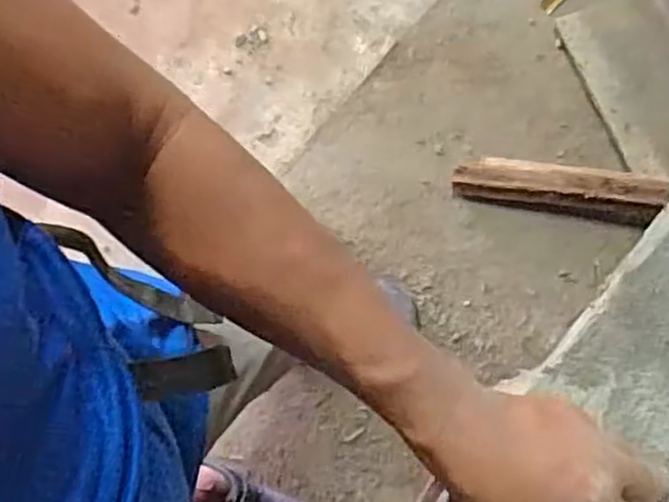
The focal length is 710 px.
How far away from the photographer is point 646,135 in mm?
1291

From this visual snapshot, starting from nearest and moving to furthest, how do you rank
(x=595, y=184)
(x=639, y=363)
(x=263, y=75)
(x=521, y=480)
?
(x=521, y=480)
(x=639, y=363)
(x=595, y=184)
(x=263, y=75)

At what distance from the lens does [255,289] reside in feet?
1.224

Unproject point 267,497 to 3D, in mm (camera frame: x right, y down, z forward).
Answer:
(-106, 403, 1208)

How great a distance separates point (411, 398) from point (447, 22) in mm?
1217

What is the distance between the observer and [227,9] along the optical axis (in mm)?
1524

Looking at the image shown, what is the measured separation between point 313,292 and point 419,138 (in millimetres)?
1066

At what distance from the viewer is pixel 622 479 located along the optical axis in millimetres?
378

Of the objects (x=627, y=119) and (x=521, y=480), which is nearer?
(x=521, y=480)

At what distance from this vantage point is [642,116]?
1307 mm

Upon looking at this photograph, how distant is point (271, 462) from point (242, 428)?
77mm

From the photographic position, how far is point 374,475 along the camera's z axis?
4.054 feet

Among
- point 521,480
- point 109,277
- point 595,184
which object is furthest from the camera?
point 595,184

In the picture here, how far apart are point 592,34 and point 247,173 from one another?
115.9 cm

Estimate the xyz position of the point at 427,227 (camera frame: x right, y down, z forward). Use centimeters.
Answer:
(18.2, -4.6, 134.8)

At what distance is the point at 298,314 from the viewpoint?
14.75 inches

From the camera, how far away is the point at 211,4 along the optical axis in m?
1.549

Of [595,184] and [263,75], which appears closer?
[595,184]

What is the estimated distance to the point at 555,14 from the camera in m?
1.416

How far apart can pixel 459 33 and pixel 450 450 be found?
1.204 metres

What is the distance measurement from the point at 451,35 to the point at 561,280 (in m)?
0.550

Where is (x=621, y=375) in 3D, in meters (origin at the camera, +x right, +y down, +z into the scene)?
(0.186, 0.081, 0.446)

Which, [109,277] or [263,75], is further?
[263,75]
